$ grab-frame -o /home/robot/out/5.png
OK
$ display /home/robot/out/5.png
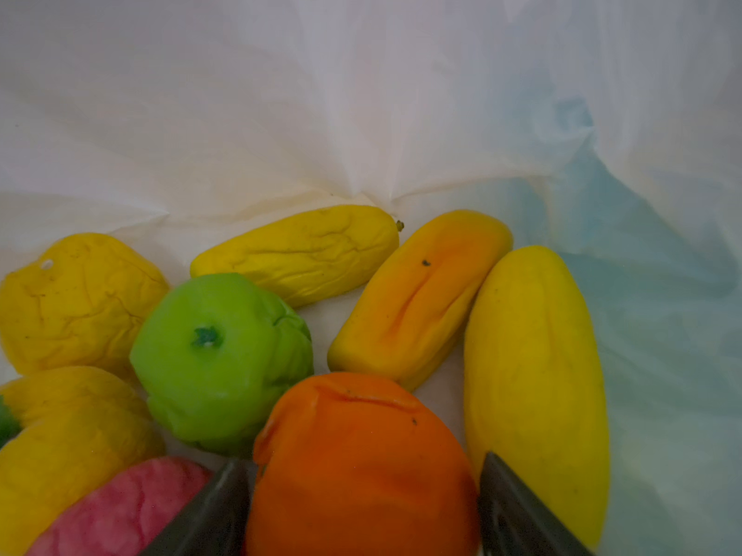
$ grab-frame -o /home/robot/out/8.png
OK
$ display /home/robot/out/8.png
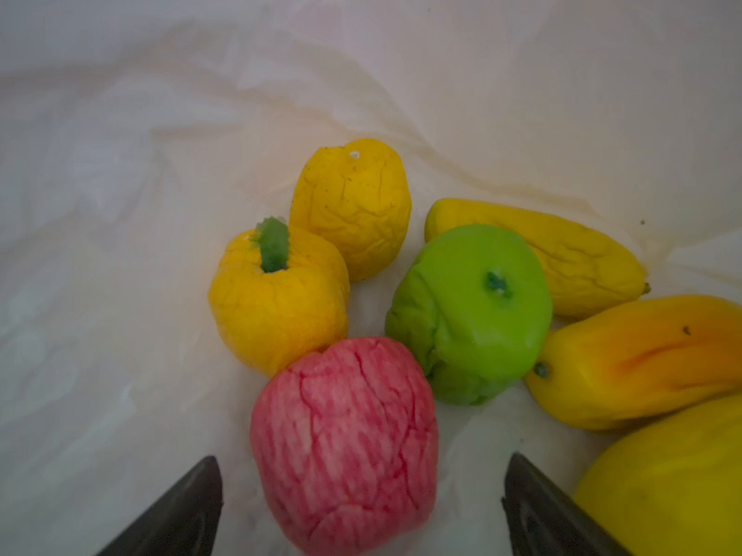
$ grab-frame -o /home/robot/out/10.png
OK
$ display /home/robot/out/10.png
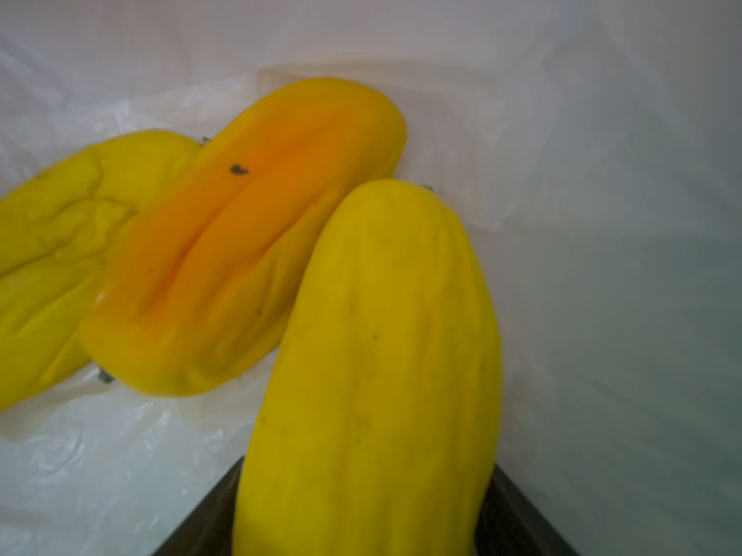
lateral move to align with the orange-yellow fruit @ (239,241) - left by 3.8 centimeters
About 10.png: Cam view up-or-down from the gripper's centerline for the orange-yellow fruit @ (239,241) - up
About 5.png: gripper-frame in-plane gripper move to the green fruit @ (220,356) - left by 5.1 centimeters / up by 2.0 centimeters
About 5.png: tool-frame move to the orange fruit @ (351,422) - left by 0.4 centimeters / up by 2.2 centimeters / back by 0.3 centimeters
